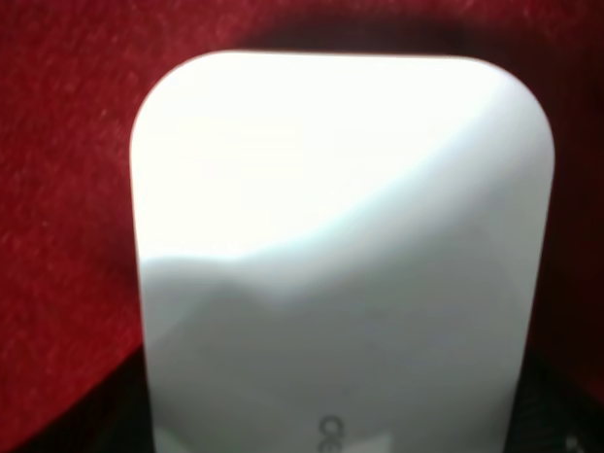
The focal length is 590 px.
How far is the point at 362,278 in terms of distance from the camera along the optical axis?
0.081 metres

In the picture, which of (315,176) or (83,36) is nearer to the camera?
(315,176)

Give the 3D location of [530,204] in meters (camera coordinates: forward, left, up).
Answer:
(0.078, -0.030, 0.003)

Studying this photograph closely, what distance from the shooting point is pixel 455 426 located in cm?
8.8

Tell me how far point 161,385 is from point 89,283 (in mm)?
50

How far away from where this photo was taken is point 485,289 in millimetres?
81

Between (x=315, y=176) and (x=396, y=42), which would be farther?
(x=396, y=42)

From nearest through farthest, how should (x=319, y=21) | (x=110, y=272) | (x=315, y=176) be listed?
1. (x=315, y=176)
2. (x=319, y=21)
3. (x=110, y=272)

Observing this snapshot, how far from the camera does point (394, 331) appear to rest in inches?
3.26

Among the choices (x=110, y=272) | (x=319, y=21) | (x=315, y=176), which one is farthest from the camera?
(x=110, y=272)

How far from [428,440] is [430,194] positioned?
0.124ft

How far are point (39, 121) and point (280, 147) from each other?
0.061 metres

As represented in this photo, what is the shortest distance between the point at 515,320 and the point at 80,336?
0.097m

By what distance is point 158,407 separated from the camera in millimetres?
89

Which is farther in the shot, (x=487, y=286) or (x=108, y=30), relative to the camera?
(x=108, y=30)

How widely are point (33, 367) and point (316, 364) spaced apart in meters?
0.086

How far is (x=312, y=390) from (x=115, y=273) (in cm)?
6.1

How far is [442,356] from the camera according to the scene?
0.084 meters

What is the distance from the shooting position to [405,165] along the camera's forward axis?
0.251ft

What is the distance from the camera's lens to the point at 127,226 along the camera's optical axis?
123 mm

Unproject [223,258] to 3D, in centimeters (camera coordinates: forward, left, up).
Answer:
(8.1, 1.1, -0.4)

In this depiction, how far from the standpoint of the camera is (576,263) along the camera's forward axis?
0.124 m

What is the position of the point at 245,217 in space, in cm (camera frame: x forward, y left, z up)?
(7.9, 0.8, 0.1)
